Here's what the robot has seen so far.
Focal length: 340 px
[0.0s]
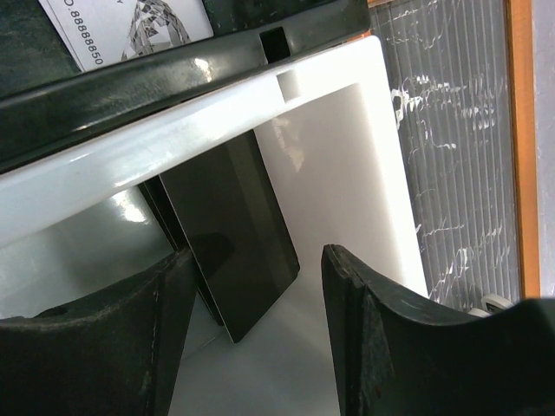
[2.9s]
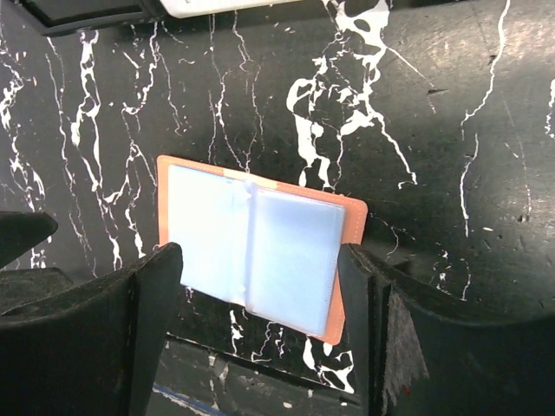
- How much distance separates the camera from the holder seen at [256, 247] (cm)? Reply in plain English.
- Around 23.6 centimetres.
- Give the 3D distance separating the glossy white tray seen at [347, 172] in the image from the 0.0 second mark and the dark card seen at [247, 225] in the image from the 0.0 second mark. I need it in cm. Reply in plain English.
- Around 6.2 centimetres, point to point.
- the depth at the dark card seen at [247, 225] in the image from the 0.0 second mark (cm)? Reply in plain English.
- Depth: 16.3 centimetres.
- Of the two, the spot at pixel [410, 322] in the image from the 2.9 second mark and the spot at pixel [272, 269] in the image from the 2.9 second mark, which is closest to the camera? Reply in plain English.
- Should be the spot at pixel [410, 322] in the image from the 2.9 second mark.
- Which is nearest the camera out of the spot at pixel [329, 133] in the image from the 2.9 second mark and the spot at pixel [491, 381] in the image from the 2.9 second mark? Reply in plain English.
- Closer: the spot at pixel [491, 381] in the image from the 2.9 second mark
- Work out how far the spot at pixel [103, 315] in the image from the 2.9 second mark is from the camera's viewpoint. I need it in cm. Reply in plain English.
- About 7.7 centimetres from the camera.
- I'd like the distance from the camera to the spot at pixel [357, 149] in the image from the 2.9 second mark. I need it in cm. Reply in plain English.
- 19.6 centimetres.
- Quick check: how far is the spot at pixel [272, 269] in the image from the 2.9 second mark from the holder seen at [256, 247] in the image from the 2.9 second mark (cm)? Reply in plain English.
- My estimate is 1.9 centimetres.
